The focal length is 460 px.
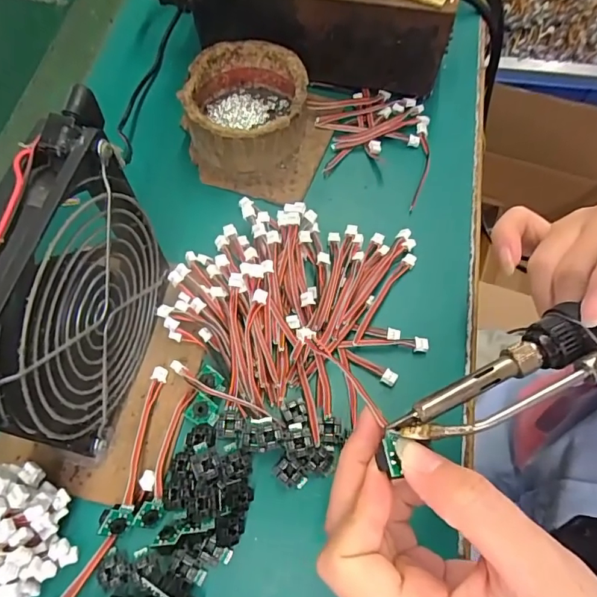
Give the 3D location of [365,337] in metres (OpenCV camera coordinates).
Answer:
(0.040, 0.025, 0.276)

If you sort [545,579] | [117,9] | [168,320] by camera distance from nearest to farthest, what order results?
[545,579] < [168,320] < [117,9]

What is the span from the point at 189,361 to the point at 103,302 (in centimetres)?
7.2

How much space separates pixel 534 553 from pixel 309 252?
0.199 meters

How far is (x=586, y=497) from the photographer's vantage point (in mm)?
247

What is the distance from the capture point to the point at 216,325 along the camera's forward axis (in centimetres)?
26.9

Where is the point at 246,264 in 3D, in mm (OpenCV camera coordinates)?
(-32, -19, 278)

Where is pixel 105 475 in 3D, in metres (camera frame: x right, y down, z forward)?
(-0.104, 0.096, 0.237)

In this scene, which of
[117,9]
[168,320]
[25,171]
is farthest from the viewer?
[117,9]

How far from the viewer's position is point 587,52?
3.096ft

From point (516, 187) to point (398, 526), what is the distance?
1040mm

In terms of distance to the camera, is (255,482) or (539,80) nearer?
(255,482)

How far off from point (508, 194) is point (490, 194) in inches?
1.58

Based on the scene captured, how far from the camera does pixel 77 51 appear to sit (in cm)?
38.5

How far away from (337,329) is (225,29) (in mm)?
239

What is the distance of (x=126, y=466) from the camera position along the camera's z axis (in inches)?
9.49

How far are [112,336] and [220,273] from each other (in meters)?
0.083

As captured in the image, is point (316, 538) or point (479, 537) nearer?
point (479, 537)

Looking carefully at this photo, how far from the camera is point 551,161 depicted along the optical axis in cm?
101.4

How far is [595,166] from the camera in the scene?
1.003m

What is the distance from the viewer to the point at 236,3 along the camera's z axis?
1.051ft

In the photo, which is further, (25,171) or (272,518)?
(272,518)

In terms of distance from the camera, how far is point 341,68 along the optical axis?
351mm
